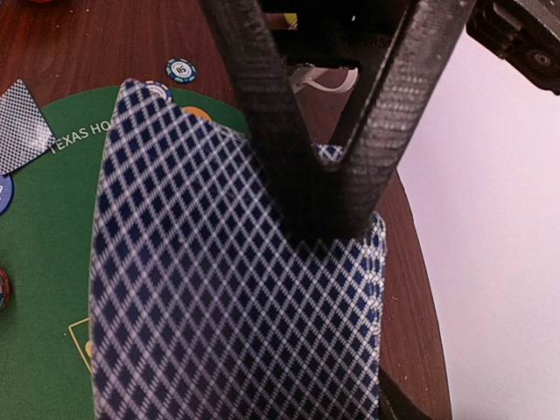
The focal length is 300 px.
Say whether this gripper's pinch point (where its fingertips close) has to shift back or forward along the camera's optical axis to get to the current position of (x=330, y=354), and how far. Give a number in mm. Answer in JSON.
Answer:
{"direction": "back", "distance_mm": 32}

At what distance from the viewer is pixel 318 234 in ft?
0.199

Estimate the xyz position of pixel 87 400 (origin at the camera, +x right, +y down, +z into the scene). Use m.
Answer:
(-0.154, 0.151, 0.163)

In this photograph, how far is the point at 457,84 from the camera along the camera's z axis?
484mm

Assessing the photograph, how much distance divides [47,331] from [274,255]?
8.84 inches

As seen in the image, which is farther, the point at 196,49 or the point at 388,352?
the point at 388,352

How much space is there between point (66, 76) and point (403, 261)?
0.565 metres

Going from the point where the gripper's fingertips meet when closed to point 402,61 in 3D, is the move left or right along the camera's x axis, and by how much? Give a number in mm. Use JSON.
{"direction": "right", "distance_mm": 19}

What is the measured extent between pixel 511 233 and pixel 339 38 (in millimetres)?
505

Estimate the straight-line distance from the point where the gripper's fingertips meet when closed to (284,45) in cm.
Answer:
12.6

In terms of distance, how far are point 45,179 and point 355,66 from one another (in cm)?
25.2

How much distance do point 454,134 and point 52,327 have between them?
0.652 metres

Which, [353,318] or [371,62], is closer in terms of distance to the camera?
[353,318]

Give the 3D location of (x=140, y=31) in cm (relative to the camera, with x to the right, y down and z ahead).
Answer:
(-18.6, -22.8, 30.6)

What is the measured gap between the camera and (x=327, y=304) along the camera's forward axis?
0.063 metres

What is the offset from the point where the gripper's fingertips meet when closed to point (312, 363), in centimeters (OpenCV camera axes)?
(0.4, -2.1, -3.4)

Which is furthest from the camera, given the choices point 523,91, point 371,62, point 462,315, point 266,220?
point 462,315

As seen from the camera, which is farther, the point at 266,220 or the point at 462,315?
the point at 462,315

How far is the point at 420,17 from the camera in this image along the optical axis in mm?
40

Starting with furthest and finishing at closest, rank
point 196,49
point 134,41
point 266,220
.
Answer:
point 196,49 > point 134,41 > point 266,220

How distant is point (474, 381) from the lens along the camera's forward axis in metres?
0.448

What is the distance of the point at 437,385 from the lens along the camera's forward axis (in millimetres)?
456

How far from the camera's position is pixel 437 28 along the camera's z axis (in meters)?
0.040

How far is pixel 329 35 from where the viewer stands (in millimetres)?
112

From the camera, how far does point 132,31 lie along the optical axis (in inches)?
11.74

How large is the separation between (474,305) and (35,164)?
2.242ft

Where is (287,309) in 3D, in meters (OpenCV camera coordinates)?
(0.001, 0.021, 0.059)
